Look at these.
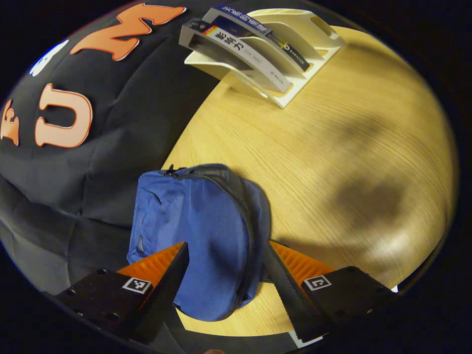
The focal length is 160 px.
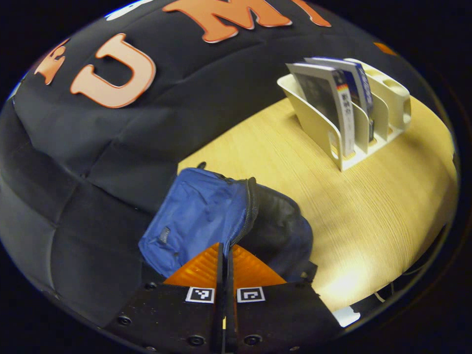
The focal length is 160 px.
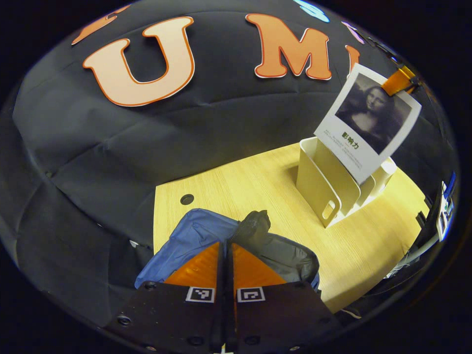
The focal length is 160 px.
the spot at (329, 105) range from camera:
564 mm
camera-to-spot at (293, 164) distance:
650 mm
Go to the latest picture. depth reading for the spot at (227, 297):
62 mm
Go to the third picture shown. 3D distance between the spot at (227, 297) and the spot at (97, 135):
558 mm
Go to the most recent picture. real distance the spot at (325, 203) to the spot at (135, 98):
656 mm
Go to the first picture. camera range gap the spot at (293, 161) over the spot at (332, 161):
44 mm
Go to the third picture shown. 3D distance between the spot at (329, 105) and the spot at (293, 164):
372 mm
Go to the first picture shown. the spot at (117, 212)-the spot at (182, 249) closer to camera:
The spot at (182, 249)
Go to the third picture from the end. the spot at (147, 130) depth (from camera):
557 mm
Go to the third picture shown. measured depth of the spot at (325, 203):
410 mm
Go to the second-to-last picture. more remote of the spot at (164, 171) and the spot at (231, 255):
The spot at (164, 171)
